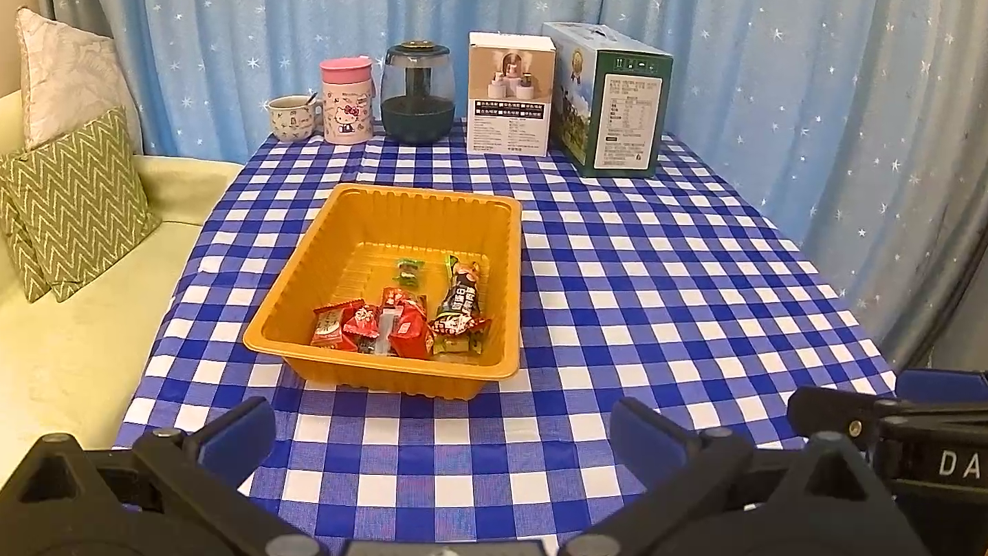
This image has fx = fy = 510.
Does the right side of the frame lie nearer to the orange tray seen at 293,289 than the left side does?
no

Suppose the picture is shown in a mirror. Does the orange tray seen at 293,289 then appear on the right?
yes

